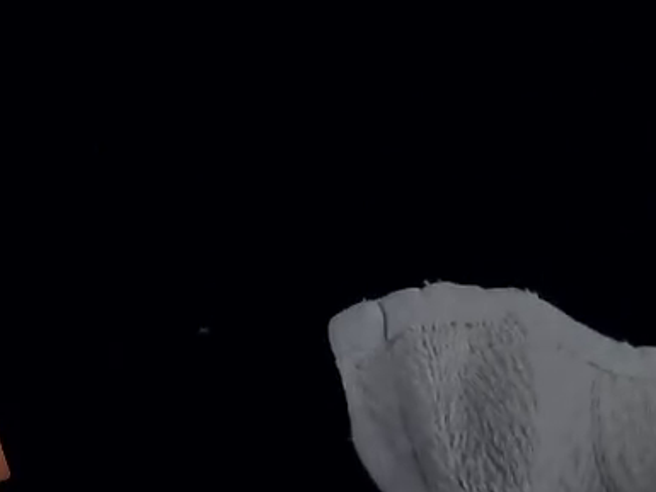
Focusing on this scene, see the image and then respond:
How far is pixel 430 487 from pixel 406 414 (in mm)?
18

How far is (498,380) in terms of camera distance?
0.693 ft

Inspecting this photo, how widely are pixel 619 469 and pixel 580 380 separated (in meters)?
0.024

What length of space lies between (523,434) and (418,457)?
2.4 centimetres

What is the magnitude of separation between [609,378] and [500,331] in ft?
0.104

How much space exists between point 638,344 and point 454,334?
65mm

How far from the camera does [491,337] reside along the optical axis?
21.7 centimetres

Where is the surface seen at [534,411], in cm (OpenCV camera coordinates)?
(4.7, 3.8, 20.9)

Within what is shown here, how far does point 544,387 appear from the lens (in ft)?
0.698

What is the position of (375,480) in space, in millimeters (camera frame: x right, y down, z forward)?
(11, 54, 209)

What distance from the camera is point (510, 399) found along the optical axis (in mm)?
209

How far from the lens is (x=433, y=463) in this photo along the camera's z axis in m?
0.204

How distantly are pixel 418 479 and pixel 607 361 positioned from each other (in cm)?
5.7

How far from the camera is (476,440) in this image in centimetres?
20.5

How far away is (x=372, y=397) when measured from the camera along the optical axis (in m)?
0.216

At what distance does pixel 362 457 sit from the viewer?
212 mm

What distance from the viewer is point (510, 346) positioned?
215 mm

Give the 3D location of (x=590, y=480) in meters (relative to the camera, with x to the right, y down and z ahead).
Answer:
(0.061, 0.056, 0.209)
